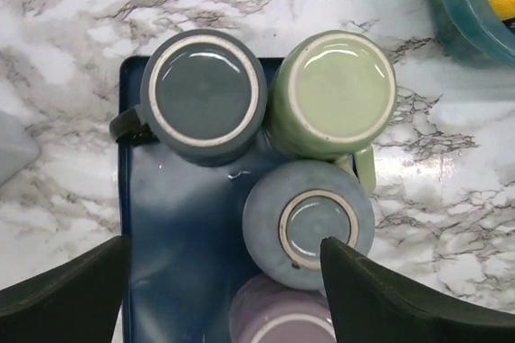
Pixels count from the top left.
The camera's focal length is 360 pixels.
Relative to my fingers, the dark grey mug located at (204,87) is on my left.
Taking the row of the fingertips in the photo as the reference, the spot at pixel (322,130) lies above it.
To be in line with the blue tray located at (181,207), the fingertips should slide 1.8 in to the left.
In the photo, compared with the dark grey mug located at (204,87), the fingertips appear lower.
